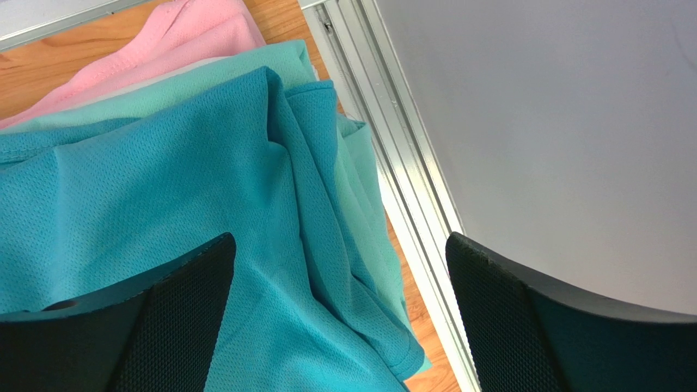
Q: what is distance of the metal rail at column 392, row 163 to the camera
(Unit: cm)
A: Depth: 29.8 cm.
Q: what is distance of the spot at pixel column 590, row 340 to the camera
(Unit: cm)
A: Depth: 6.1 cm.
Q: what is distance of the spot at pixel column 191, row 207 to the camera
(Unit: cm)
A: Depth: 16.8 cm.
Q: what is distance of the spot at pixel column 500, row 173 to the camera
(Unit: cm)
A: Depth: 22.4 cm.
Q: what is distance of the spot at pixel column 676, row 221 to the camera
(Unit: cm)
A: Depth: 13.2 cm.
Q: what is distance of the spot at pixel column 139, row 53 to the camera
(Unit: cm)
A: Depth: 22.3 cm.
